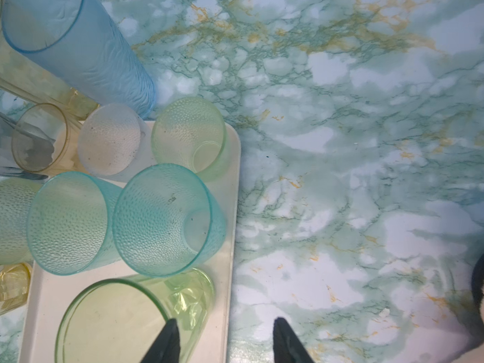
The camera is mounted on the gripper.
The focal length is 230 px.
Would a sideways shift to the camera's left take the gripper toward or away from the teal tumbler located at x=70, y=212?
Toward
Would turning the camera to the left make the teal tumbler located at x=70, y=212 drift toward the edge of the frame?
No
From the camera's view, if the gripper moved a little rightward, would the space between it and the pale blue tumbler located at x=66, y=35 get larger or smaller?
Larger
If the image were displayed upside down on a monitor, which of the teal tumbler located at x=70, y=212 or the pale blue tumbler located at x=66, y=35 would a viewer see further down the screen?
The pale blue tumbler
